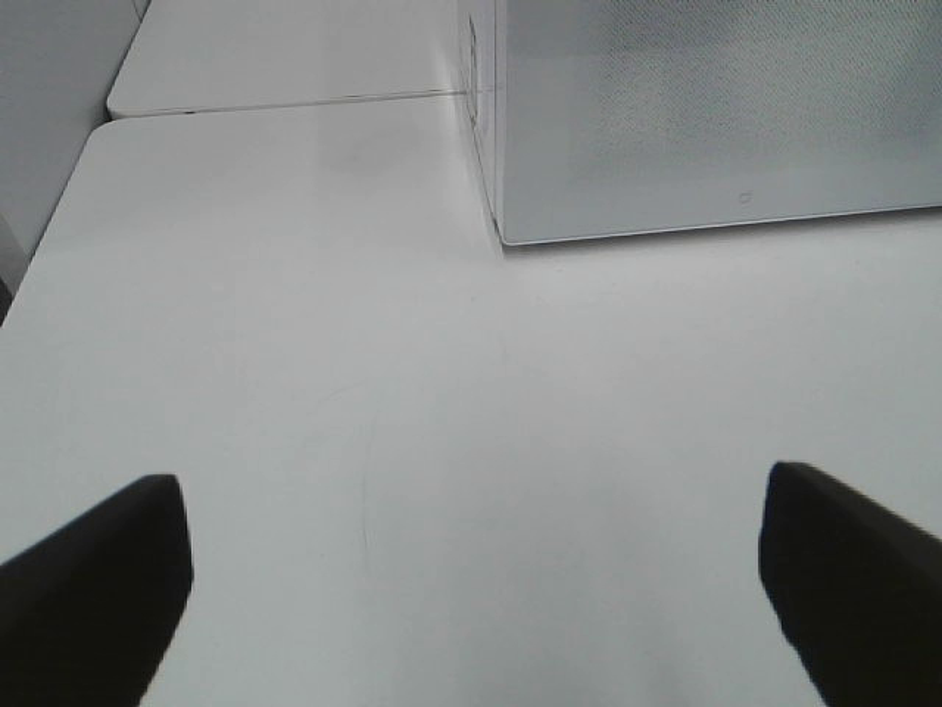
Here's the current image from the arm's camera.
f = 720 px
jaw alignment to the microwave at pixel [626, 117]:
0.106 m to the right / 0.030 m up.
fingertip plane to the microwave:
0.375 m.
